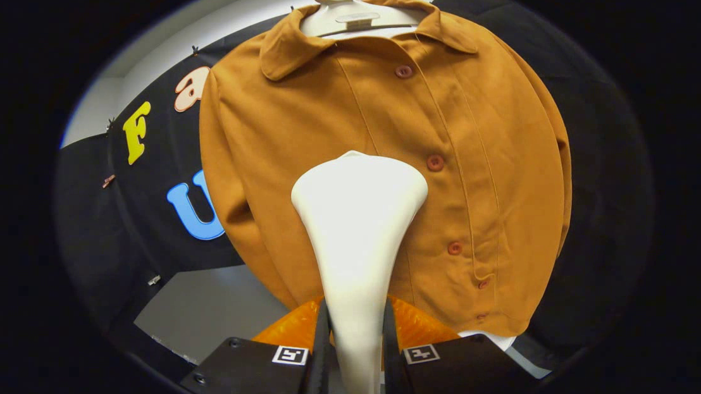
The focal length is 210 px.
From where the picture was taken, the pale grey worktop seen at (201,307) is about 0.264 meters away.
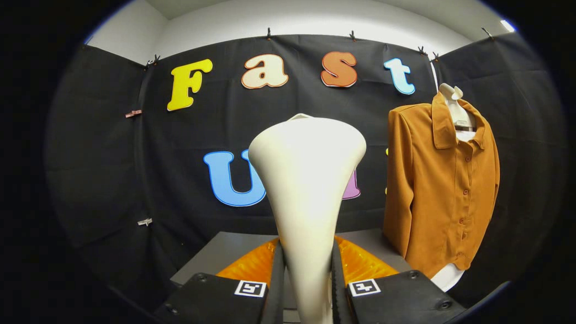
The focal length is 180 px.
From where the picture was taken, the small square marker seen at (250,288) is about 0.064 meters away.
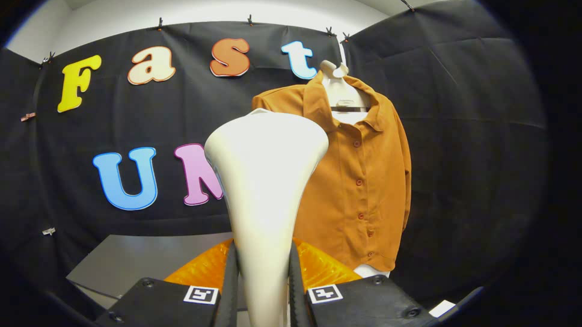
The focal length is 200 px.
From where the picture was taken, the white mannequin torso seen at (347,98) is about 0.452 meters away.
